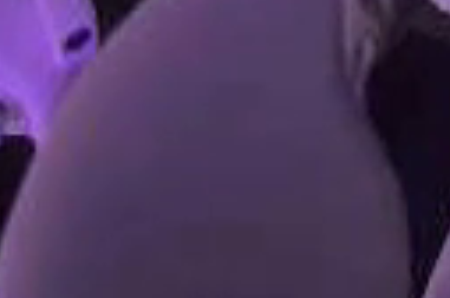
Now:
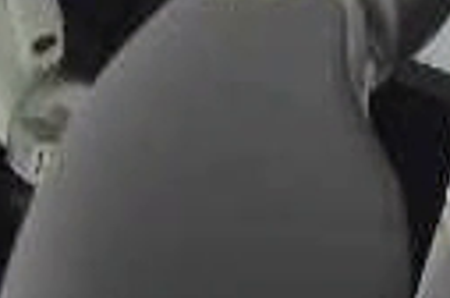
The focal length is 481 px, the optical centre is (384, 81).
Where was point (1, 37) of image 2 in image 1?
[30, 37]
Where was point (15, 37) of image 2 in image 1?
[45, 35]
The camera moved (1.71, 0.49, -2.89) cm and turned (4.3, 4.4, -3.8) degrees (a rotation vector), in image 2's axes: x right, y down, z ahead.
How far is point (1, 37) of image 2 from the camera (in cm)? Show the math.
Same point in image 1: (30, 37)
Lens distortion: too large to triangulate
Depth by eye: about 27.9 cm
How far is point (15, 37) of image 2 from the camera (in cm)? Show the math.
Same point in image 1: (45, 35)
Lens distortion: too large to triangulate
Depth by eye: about 28.3 cm
